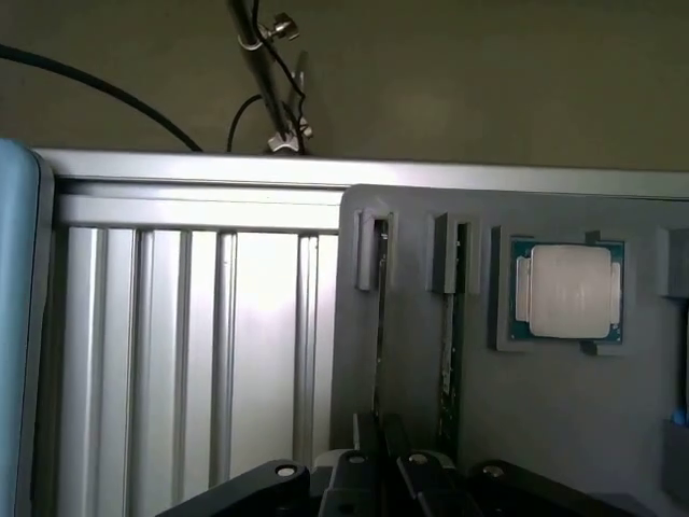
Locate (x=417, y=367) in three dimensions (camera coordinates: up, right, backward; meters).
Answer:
(-0.049, 0.034, -0.199)

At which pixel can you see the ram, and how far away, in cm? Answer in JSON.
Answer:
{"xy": [379, 323], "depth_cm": 19.6}

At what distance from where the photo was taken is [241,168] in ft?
0.680

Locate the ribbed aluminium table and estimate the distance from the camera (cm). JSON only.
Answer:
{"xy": [194, 346], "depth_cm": 20.6}

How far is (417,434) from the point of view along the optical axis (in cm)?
19.7

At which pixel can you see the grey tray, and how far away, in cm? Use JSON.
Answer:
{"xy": [538, 432], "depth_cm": 20.1}

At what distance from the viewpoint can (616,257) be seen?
19.3 cm

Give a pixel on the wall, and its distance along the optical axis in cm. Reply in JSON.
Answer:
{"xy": [486, 75], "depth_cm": 109.6}

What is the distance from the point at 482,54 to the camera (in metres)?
1.099

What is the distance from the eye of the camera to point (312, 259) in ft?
0.693

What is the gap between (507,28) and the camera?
1107 millimetres

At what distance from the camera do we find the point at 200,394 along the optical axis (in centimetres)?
20.5

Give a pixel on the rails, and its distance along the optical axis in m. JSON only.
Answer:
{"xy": [258, 312], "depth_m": 0.208}

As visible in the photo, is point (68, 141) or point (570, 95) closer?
point (68, 141)

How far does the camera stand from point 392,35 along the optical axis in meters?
1.089

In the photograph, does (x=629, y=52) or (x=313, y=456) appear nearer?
(x=313, y=456)

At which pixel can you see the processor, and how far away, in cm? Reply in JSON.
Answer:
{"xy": [566, 288], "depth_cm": 19.0}

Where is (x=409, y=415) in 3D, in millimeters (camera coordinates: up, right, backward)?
(-71, 31, -198)

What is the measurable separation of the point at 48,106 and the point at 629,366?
1.280 meters

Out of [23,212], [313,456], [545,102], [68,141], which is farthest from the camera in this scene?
[545,102]

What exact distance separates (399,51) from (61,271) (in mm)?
1080

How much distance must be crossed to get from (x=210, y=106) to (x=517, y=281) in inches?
40.76

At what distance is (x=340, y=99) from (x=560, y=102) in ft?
1.891
